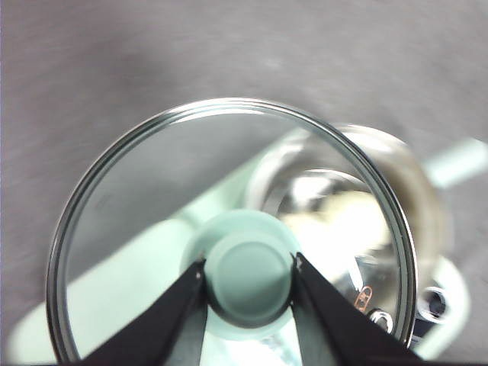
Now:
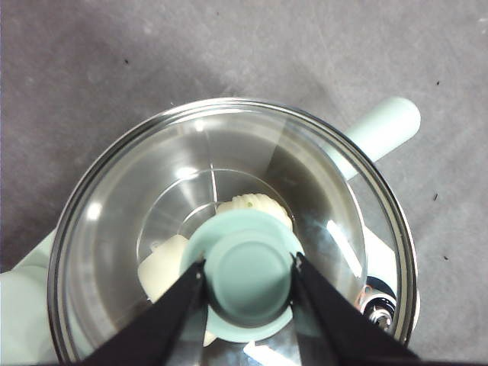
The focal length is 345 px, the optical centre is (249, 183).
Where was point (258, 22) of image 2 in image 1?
[355, 68]
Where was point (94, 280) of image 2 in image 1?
hidden
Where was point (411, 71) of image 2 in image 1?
[472, 125]
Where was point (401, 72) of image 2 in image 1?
[464, 124]
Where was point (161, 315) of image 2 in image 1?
on the gripper
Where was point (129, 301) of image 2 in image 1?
hidden
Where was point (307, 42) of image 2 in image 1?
[391, 89]
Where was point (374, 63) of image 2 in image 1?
[443, 114]
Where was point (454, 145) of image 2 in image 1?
out of view
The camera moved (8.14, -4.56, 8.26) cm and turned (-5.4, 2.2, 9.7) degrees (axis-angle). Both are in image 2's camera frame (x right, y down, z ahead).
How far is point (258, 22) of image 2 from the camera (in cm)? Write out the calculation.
Same point in image 1: (355, 68)
Lens distortion: small
Corrected for the turn = (355, 68) rotated by (5.4, -2.2, -9.7) degrees = (320, 16)
Shift in x = 320 - 258 = 62 px
Pixels from centre = 320 - 249 = 71 px
Depth = (focal length * move right - pixels from centre * move ahead) / shift = (345 * 8.14 - 71 * 8.26) / 62 = (2808.3 - 586.46) / 62 = 2221.84 / 62 = 35.8 cm
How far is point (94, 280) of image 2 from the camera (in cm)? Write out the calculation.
Same point in image 1: hidden, so can't triangulate
Depth by eye: about 18.2 cm
